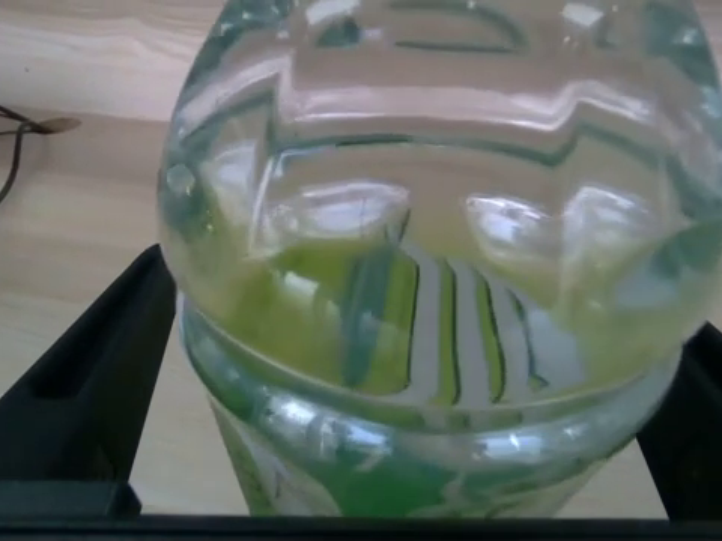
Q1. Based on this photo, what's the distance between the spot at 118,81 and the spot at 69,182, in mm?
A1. about 156 millimeters

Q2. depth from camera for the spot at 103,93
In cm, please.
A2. about 51.2 centimeters

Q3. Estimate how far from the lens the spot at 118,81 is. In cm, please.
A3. about 50.0 centimeters

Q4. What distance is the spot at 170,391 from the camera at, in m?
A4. about 0.234 meters

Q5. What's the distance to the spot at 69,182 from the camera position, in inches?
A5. about 15.9 inches

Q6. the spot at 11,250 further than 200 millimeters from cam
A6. yes

